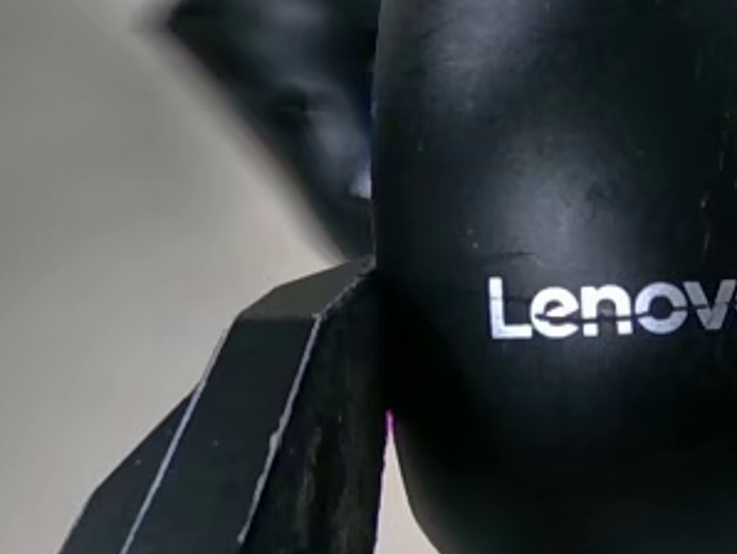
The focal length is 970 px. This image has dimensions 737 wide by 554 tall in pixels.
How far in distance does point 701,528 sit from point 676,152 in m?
0.03

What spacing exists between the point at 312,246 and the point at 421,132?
0.13 metres

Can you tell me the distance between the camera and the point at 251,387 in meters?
0.07

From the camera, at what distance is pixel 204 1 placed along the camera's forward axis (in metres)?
0.22

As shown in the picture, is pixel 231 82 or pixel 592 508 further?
pixel 231 82

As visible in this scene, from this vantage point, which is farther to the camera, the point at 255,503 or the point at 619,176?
the point at 619,176

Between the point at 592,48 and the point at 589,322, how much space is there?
25 mm

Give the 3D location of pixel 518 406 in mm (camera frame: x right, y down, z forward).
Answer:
(13, 11, 83)

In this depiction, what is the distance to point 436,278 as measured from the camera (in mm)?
88

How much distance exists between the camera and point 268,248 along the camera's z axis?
8.83 inches

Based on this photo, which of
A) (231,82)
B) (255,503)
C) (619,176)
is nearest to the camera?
(255,503)

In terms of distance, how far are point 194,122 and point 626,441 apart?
0.18 m

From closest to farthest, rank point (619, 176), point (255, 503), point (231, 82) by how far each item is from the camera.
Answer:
1. point (255, 503)
2. point (619, 176)
3. point (231, 82)

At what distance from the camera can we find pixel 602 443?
0.264ft

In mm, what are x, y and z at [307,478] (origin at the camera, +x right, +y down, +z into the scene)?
(-4, 14, 68)

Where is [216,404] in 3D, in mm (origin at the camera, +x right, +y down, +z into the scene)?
(-10, 8, 68)

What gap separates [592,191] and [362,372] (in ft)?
0.08

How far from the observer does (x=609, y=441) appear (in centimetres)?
8.0

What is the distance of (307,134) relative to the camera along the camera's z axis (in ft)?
0.69

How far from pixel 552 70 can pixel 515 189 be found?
0.01m

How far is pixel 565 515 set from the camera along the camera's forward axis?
8.3cm

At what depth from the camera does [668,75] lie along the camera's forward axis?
3.23 inches
